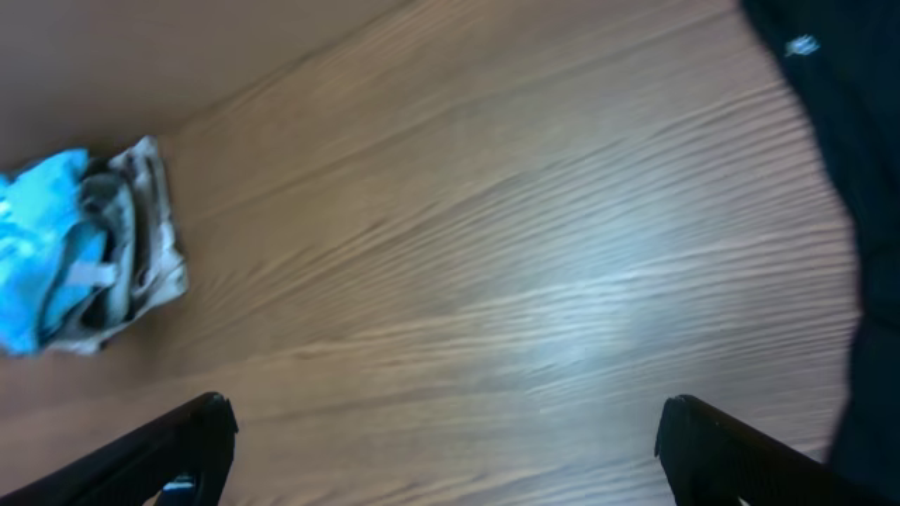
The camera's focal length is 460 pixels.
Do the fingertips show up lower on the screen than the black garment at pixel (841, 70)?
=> Yes.
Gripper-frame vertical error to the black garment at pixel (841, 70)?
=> 52 mm up.
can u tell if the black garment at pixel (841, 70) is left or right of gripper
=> Right.
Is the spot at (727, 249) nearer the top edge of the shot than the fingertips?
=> Yes.
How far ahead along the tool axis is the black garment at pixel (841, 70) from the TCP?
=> 315 mm.
